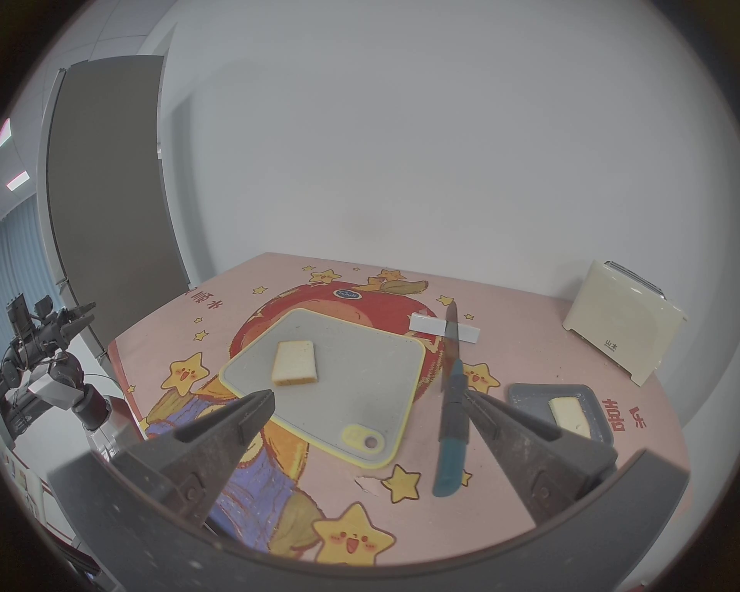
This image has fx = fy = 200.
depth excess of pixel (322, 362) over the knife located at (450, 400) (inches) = 4.4
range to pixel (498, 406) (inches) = 2.8
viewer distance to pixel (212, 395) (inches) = 8.2
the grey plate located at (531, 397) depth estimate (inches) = 8.0
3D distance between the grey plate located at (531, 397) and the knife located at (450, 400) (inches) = 6.2
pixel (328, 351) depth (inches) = 11.4
